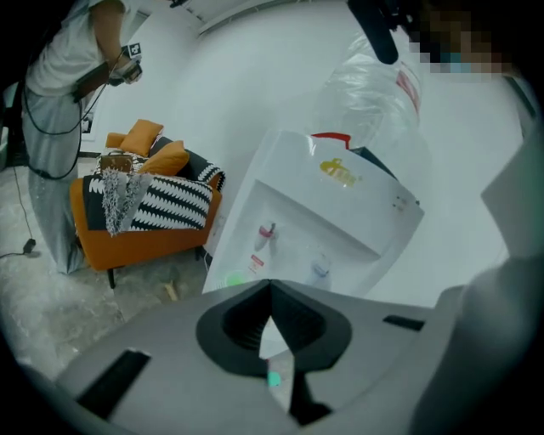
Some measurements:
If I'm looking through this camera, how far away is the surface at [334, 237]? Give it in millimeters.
That's 210 mm.

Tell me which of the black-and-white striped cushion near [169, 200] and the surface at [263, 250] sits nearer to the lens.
The surface at [263, 250], it seems.

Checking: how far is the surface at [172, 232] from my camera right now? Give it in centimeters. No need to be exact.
Maybe 53 cm.

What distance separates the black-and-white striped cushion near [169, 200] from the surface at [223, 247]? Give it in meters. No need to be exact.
Roughly 0.35 m.

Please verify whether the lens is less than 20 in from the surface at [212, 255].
No

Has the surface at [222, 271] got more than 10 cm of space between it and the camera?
Yes

